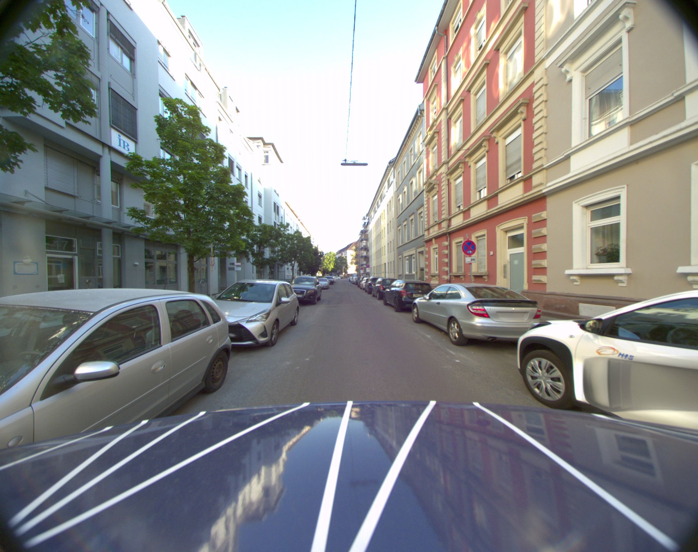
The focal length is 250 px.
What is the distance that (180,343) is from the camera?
2.86 meters

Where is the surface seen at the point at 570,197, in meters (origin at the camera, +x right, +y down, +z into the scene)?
(6.49, -2.40, 7.22)

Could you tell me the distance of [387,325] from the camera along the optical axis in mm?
8334

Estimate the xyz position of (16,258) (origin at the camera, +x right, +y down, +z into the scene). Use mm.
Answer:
(-10167, -607, 7458)

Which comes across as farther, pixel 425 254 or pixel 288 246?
pixel 288 246

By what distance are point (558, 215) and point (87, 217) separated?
1706cm

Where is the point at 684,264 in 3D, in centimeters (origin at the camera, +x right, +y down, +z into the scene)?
(663, -29, 485)

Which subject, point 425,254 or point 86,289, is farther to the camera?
point 425,254

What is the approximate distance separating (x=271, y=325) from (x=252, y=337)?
1.82ft

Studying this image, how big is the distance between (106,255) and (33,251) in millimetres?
1815

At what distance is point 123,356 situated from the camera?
7.37 feet

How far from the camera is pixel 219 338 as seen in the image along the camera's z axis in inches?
140

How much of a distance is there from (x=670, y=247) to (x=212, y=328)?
8.83 metres

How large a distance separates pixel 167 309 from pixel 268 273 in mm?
31148

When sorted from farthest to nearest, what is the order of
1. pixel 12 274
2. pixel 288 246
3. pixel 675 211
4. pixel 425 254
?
pixel 288 246 > pixel 425 254 > pixel 12 274 > pixel 675 211

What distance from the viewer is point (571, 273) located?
286 inches

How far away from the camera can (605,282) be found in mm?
6334

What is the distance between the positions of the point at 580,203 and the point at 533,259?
2229mm

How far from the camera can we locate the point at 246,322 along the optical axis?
202 inches

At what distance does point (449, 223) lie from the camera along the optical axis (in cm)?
1540

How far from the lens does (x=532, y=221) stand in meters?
8.65

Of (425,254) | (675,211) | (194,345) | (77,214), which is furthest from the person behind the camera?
(425,254)

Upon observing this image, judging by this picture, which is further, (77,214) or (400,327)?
(77,214)
